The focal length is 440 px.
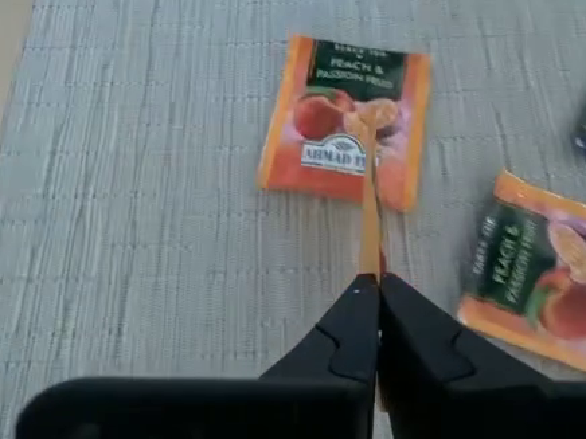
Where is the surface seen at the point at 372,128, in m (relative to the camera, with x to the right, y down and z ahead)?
(0.033, -0.038, 0.178)

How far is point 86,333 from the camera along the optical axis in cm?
16.4

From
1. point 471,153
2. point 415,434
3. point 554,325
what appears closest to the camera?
point 415,434

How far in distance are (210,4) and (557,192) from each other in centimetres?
17.8

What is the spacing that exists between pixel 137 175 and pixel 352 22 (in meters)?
0.12

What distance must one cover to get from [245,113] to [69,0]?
4.24 inches

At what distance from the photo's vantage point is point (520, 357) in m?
0.15

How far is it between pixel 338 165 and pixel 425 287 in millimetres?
59

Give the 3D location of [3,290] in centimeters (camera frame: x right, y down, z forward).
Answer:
(-10.7, 2.7, 17.2)

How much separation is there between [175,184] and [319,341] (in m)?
0.13

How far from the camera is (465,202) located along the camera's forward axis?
16.8 centimetres

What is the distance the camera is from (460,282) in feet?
0.52

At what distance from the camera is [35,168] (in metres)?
0.19

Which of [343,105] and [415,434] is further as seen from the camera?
[343,105]

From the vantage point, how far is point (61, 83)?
0.20m

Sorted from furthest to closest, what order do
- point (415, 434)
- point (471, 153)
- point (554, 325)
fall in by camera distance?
point (471, 153)
point (554, 325)
point (415, 434)

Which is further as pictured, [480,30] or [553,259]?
[480,30]

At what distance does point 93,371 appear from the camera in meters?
0.16

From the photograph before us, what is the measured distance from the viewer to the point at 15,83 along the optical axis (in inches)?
7.99

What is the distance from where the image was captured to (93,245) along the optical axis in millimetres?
175

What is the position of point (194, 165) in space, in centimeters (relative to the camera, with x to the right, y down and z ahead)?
(-4.0, -2.2, 18.3)

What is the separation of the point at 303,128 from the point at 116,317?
4.00 inches
